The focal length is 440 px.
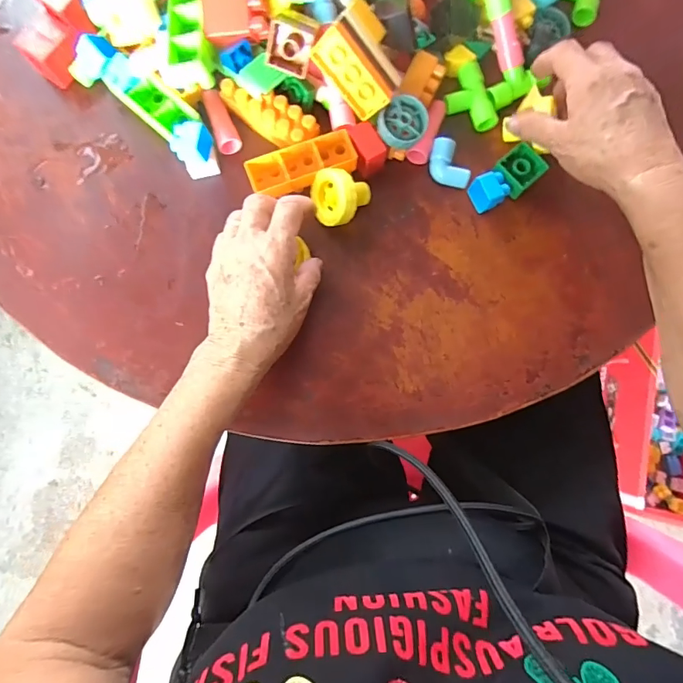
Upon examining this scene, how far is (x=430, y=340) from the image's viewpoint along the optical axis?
369mm

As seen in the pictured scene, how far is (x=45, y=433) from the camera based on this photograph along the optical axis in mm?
911

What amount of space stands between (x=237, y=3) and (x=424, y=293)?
0.884 ft

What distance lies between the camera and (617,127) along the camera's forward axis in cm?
28.6

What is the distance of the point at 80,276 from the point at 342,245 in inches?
8.86

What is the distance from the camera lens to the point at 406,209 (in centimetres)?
38.5

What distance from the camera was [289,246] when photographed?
29.7 cm

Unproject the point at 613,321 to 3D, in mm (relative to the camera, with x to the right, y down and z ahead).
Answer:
(229, -17, 370)

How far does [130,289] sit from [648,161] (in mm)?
393

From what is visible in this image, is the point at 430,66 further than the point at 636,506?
No

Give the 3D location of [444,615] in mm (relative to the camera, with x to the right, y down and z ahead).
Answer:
(56, 149, 239)

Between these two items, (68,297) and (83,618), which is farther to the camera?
(68,297)

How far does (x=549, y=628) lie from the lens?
0.233 m

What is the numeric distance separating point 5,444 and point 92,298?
0.768 meters

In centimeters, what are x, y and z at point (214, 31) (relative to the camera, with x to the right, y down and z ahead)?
(-10.1, -24.8, 35.0)

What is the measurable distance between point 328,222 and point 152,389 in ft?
0.644

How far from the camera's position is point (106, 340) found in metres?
0.359

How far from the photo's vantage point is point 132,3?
360mm

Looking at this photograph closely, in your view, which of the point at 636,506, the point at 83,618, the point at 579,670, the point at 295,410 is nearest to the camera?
the point at 579,670

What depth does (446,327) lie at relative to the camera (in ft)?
1.213

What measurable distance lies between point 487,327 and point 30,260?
0.392 meters

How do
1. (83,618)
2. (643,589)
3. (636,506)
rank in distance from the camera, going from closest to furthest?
(83,618)
(643,589)
(636,506)

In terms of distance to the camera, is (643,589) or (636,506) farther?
(636,506)
